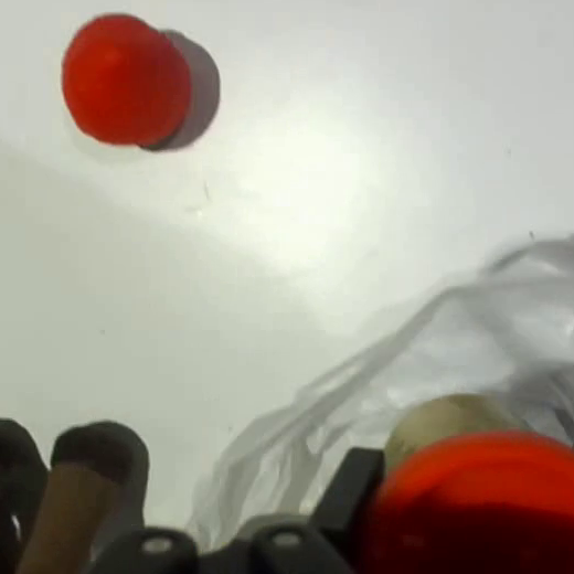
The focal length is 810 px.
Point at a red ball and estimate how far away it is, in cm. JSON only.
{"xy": [127, 85], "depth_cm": 27.2}
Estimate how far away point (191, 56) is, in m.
0.307
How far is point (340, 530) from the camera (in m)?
0.133
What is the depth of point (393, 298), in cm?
31.1
